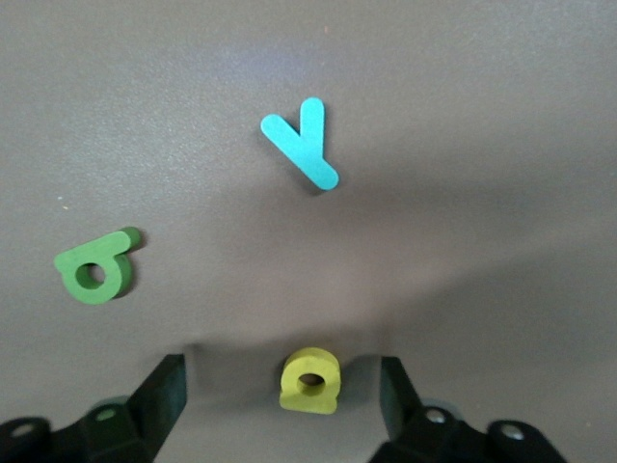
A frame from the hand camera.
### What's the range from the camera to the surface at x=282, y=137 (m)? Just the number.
0.134

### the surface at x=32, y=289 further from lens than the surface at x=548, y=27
Yes

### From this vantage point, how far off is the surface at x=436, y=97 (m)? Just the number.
0.138

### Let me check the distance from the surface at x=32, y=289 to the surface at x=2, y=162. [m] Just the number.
0.052

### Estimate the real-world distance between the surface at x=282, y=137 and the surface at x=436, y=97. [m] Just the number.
0.059

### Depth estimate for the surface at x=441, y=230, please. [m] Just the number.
0.146

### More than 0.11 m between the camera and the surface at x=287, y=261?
Yes

